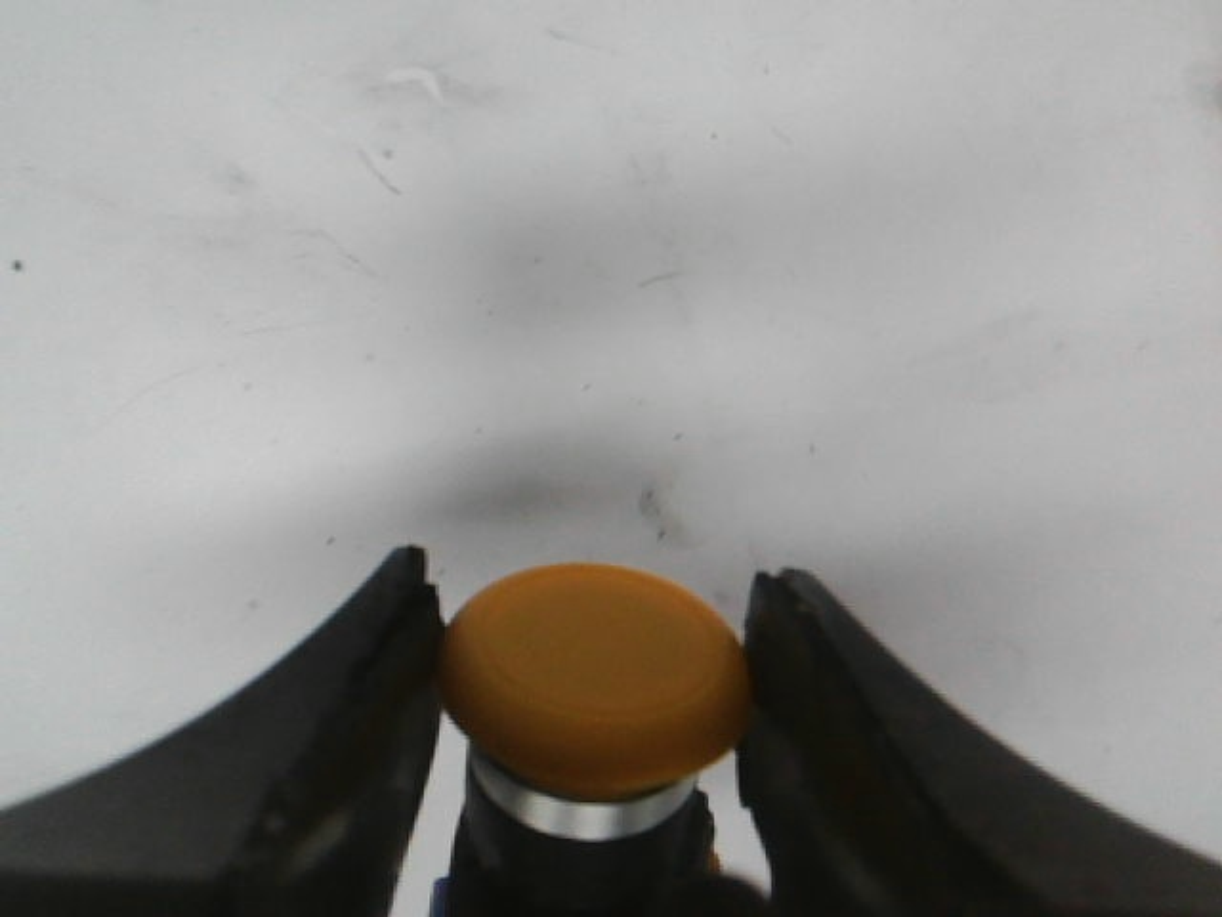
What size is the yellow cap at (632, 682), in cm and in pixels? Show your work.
Real span: about 3.6 cm
Endpoints: (440, 682), (747, 682)
Span in pixels = 747 - 440 = 307 px
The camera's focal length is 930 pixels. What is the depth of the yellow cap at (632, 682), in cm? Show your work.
Depth = focal length * real span / span in pixels = 930 * 3.6 / 307 = 10.9 cm
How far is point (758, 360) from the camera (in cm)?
20.5
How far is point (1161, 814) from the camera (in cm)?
22.1
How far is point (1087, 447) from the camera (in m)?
0.211
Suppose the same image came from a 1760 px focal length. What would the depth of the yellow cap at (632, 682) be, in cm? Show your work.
Depth = focal length * real span / span in pixels = 1760 * 3.6 / 307 = 20.6 cm
